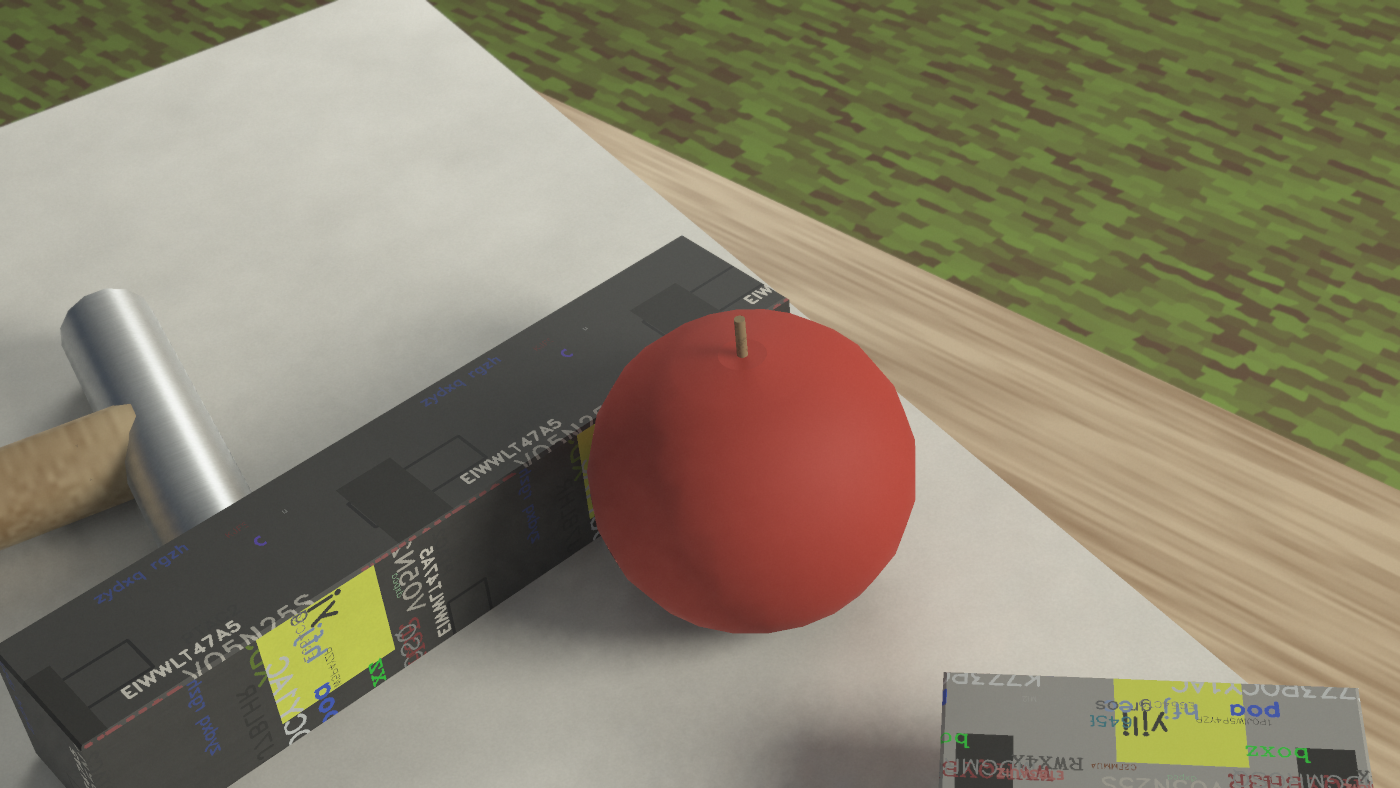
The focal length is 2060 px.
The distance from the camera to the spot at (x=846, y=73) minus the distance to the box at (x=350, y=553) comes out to 139.5 cm.
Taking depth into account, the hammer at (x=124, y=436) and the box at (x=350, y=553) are 9.5 cm apart.
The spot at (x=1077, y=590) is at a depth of 50.0 cm.
